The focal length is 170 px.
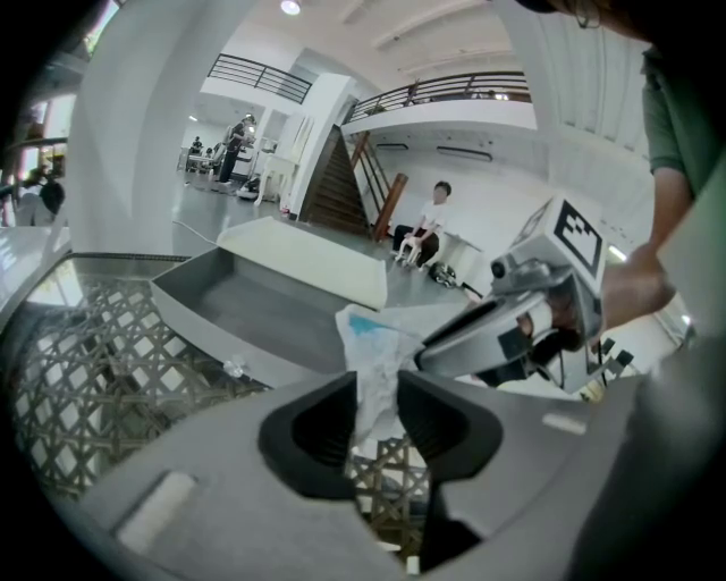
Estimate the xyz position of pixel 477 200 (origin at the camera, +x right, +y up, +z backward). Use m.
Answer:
(2.001, 1.631, -2.660)

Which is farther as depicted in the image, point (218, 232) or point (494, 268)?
point (218, 232)

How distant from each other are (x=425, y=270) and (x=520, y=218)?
1.906m

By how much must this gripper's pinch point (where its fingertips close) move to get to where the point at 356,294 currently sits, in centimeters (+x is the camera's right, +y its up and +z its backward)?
(-2.5, 4.5, -11.8)

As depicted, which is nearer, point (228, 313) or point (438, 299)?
point (228, 313)

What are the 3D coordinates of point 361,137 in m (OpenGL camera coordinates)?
(-0.204, 3.872, -3.559)

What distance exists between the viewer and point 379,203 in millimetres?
3376

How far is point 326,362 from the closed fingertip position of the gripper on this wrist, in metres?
0.111

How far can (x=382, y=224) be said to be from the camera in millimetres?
3133

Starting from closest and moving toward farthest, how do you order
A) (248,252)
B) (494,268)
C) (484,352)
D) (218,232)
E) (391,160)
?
(484,352) → (494,268) → (248,252) → (218,232) → (391,160)

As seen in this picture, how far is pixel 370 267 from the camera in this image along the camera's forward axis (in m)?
0.304

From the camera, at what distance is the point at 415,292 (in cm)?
179.1

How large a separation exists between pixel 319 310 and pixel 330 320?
26 mm

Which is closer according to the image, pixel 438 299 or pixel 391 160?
pixel 438 299

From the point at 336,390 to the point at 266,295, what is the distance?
21.5 cm

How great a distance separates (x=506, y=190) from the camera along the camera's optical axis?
2292 millimetres

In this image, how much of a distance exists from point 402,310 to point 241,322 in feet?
3.809

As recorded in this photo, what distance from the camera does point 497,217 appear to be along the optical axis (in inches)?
96.50

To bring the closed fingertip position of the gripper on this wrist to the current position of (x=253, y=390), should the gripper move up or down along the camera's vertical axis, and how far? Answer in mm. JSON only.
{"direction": "down", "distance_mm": 53}

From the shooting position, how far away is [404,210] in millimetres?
3645

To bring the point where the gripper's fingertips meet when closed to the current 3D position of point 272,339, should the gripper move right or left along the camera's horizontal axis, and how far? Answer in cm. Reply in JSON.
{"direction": "left", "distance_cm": 12.5}

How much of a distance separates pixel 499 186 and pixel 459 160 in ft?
3.326

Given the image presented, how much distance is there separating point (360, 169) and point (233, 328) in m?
4.644

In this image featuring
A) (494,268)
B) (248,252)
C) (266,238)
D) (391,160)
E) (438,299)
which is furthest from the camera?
(391,160)

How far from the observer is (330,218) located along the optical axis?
2.681 metres

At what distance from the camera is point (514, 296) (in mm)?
122

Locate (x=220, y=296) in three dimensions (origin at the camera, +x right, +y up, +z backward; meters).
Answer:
(-0.207, -0.012, -0.194)
